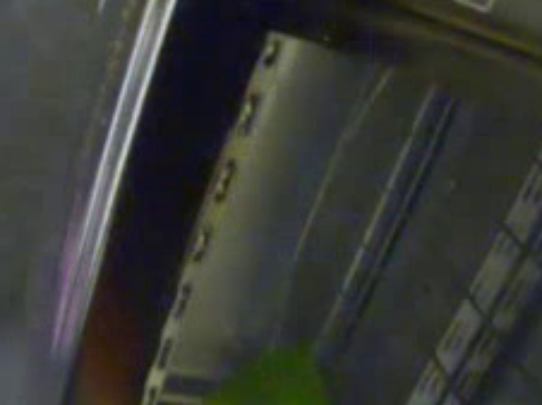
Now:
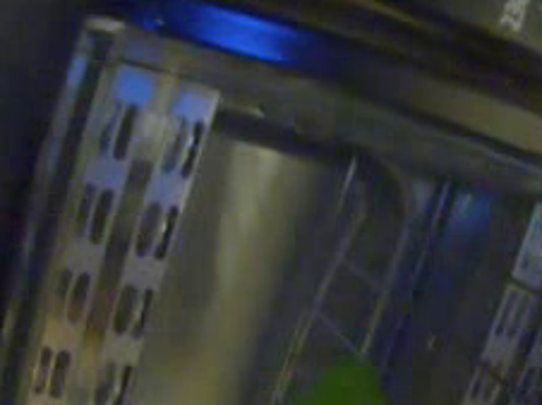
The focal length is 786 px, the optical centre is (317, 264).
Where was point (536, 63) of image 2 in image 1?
out of view
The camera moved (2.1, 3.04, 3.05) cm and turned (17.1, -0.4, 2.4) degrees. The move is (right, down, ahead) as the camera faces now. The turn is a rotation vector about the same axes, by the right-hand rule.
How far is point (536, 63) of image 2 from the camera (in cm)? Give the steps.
Same point in image 1: out of view, so can't triangulate
Depth ≈ 9.8 cm
